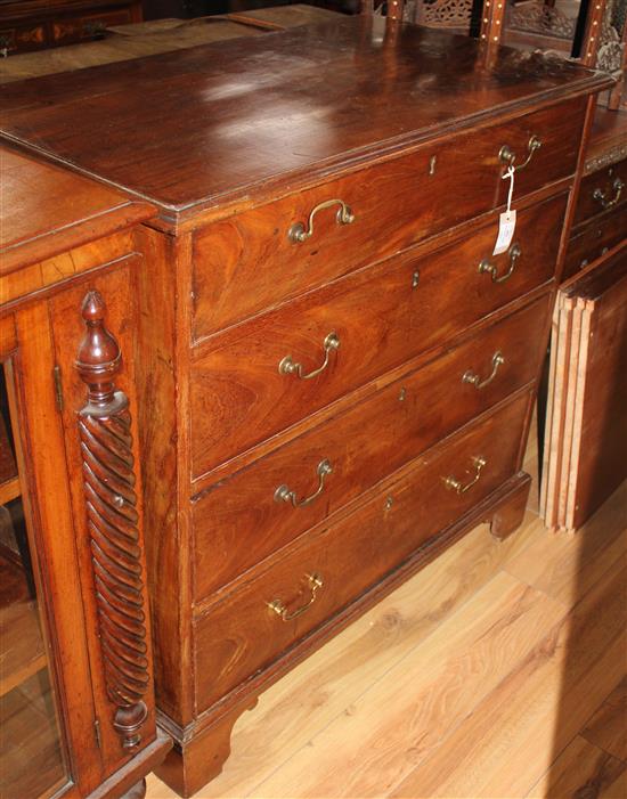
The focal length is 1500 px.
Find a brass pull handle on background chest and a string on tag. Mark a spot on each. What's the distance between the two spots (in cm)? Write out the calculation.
Brass pull handle on background chest: at (308, 231), depth ≈ 216.1 cm
String on tag: at (506, 218), depth ≈ 257.0 cm
Gap in the image plane ≈ 34.5 cm
Depth gap = 257.0 − 216.1 = 40.9 cm
Straight-line distance = √(gap in the image plane² + depth gap²) = √(34.5² + 40.9²) = 53.5 cm
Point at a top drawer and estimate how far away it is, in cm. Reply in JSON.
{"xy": [377, 211], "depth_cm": 228.2}
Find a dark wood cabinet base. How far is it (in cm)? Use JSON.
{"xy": [220, 722], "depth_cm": 252.0}
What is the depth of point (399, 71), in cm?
255.5
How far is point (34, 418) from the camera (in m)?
1.97
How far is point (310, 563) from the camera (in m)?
2.57
